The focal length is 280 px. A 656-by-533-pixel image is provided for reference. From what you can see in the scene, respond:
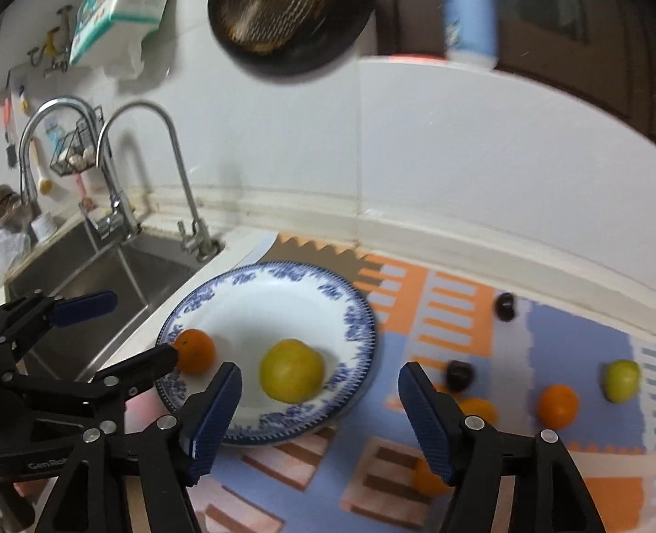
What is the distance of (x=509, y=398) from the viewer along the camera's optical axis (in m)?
0.188

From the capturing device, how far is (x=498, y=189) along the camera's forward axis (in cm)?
27.1

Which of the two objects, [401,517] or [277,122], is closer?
[401,517]

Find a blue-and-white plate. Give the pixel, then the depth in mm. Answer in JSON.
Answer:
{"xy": [243, 281], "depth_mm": 317}

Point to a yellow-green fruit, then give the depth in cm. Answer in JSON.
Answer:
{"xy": [291, 370], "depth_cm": 18.3}

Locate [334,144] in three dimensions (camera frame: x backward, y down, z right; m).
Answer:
(-0.330, -0.152, 0.009)

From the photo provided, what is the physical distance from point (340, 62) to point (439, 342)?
0.317 metres

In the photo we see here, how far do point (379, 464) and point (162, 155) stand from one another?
1.980 ft

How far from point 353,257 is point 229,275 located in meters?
0.153

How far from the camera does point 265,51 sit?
0.249m

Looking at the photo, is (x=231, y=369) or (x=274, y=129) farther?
(x=274, y=129)

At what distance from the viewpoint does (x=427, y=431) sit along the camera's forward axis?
78mm

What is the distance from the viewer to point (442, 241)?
32.5cm

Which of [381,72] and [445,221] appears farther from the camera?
[445,221]

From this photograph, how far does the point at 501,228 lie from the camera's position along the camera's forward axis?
293 mm

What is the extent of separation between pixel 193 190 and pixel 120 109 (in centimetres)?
26.9

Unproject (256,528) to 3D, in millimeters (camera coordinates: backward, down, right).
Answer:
(-121, 171, -47)

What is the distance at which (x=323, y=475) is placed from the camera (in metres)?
0.155

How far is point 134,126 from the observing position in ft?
1.475
